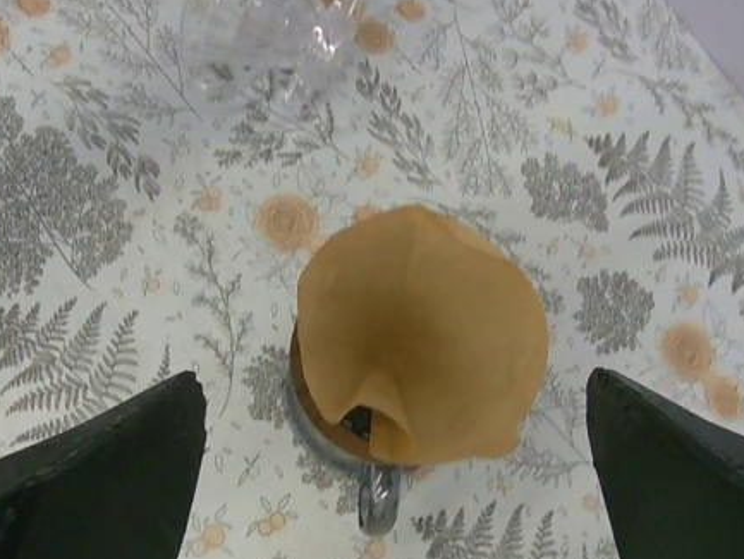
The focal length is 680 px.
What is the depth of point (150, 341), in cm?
41.0
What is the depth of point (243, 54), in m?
0.473
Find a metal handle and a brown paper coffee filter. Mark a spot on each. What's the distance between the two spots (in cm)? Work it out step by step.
Metal handle: at (380, 484), depth: about 33.0 cm
Brown paper coffee filter: at (421, 329), depth: about 30.4 cm
Difference in the image plane: about 7.9 cm
Depth difference = 33.0 - 30.4 = 2.6 cm
Straight-line distance = sqrt(difference in the image plane^2 + depth difference^2) = sqrt(7.9^2 + 2.6^2) = 8.3 cm
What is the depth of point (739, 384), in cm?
46.7
